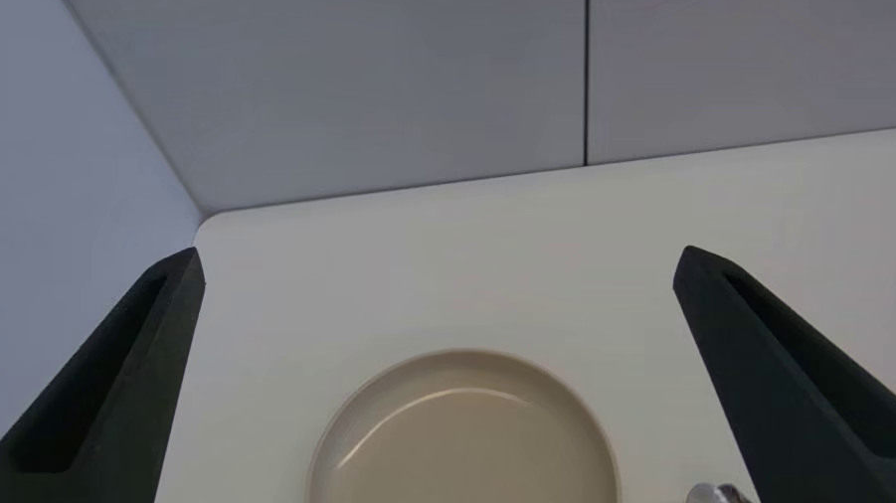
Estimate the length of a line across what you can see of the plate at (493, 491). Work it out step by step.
Physical size ≈ 21.1 cm
Endpoints: (308, 491), (619, 491)
Size in pixels = 619 − 308 = 311 px
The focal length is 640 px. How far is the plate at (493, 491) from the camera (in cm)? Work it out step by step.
Depth = focal length × physical size / size in pixels = 640 × 21.1 / 311 = 43.4 cm
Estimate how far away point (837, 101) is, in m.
0.561
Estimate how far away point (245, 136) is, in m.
0.631
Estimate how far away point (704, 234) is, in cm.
55.4
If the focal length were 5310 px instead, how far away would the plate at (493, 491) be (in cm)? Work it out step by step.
Depth = focal length × physical size / size in pixels = 5310 × 21.1 / 311 = 360.3 cm
